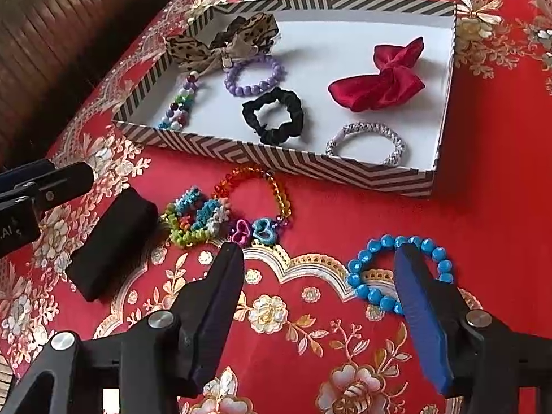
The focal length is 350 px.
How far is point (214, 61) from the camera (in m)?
0.38
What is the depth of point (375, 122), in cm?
28.1
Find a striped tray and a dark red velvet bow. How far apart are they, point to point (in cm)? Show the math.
Striped tray: at (409, 182), depth: about 22.7 cm
Dark red velvet bow: at (396, 82), depth: about 28.2 cm
Difference in the image plane: about 8.0 cm
Depth difference = 28.2 - 22.7 = 5.5 cm
Total distance = sqrt(difference in the image plane^2 + depth difference^2) = sqrt(8.0^2 + 5.5^2) = 9.7 cm
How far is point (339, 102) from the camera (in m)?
0.29
